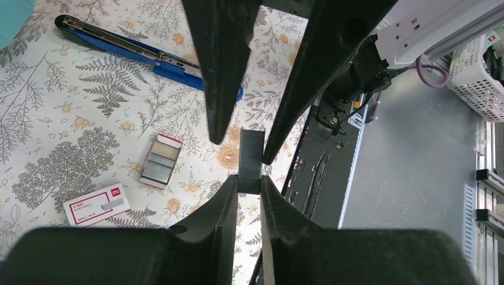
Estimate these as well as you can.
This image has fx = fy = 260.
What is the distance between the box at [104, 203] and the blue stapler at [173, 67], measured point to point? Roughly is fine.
about 223mm

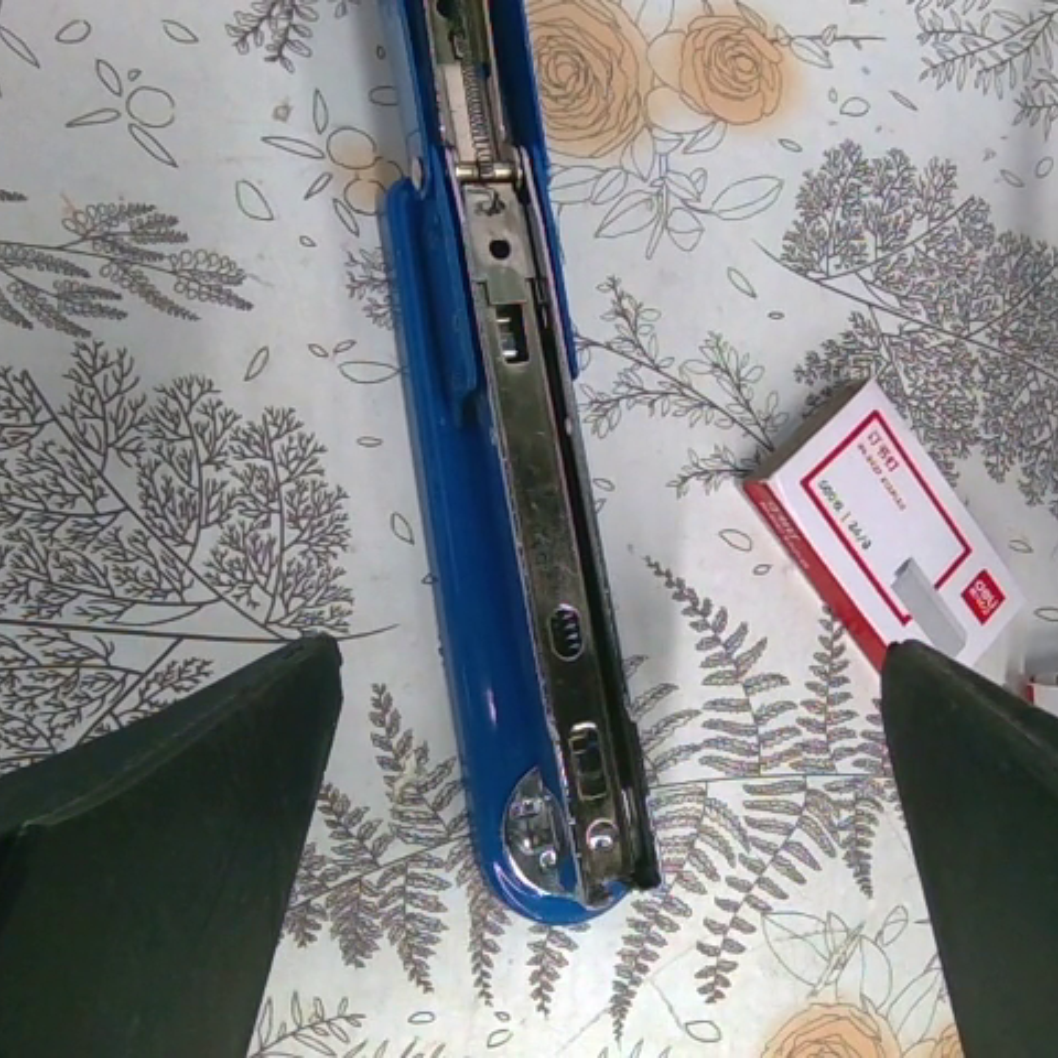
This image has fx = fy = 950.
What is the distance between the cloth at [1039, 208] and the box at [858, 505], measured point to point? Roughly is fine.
about 106mm

